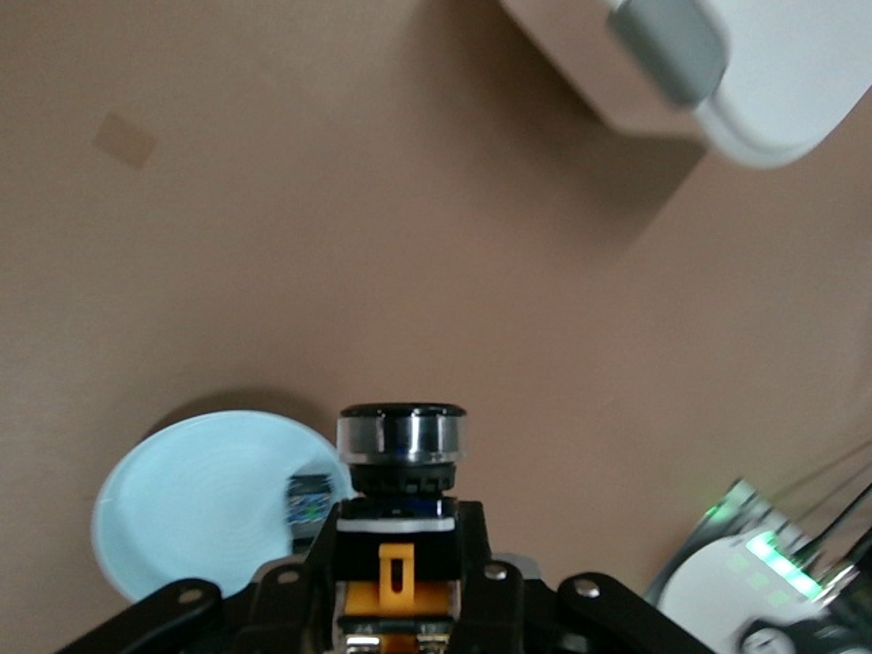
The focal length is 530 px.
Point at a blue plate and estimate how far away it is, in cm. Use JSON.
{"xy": [191, 491], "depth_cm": 39.9}
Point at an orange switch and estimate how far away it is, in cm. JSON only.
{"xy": [397, 579], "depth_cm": 12.7}
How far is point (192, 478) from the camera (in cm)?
39.7
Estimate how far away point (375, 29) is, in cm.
35.2
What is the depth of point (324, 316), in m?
0.40
